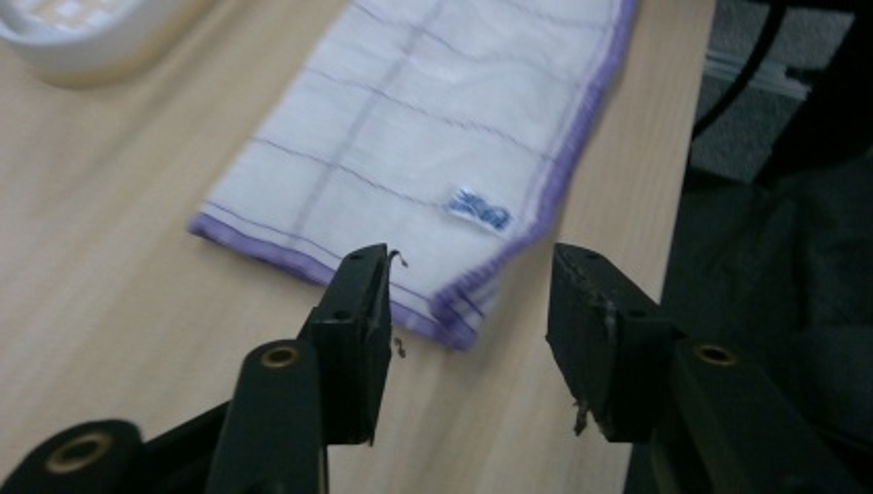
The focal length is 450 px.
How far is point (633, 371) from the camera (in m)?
0.073
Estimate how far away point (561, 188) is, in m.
0.188
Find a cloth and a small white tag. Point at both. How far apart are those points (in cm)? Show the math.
Cloth: at (410, 153), depth ≈ 19.6 cm
Small white tag: at (468, 204), depth ≈ 18.1 cm
Gap across the image ≈ 3.4 cm
Depth gap = 19.6 - 18.1 = 1.5 cm
Straight-line distance = √(gap across the image² + depth gap²) = √(3.4² + 1.5²) = 3.7 cm
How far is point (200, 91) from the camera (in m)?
0.211
